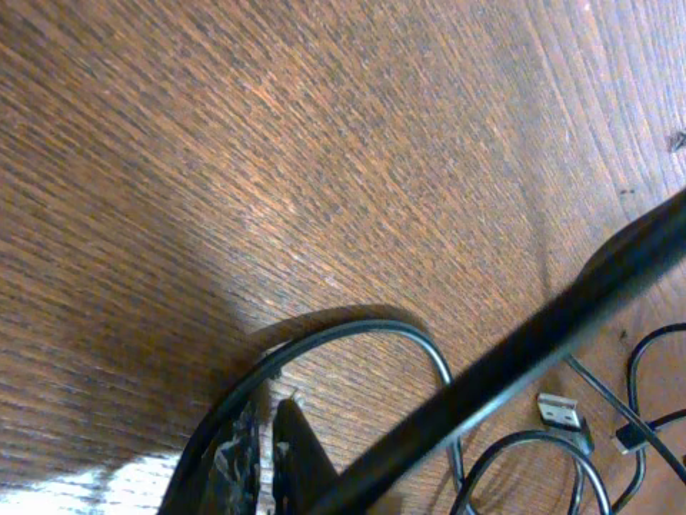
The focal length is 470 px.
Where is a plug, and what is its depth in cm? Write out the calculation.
Pixel: (562, 419)
Edge pixels: (550, 430), (581, 416)
Apparent span = sqrt((581 - 550)**2 + (430 - 416)**2) = 34 px
Actual span ~ 1.3 cm
Distance from the camera = focal length * actual span / apparent span = 470 * 1.3 / 34 = 18.0 cm
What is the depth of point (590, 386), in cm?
19.7
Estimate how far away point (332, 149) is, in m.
0.091
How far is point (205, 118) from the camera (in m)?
0.076
